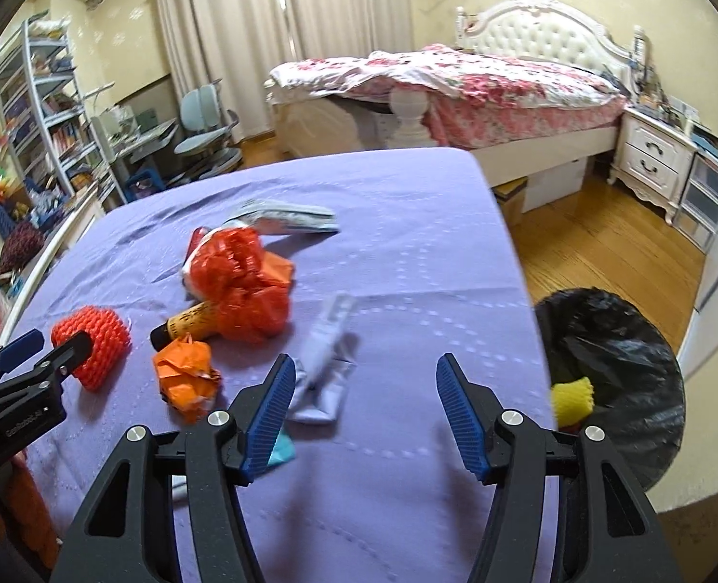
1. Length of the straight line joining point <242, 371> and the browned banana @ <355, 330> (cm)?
not in the image
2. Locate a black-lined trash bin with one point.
<616, 361>
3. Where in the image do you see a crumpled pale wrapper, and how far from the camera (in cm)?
<325, 361>, 15 cm
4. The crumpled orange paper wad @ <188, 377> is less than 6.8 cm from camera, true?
no
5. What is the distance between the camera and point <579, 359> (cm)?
about 30 cm
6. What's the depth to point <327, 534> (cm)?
about 10 cm
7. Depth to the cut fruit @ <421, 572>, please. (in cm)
no cut fruit visible
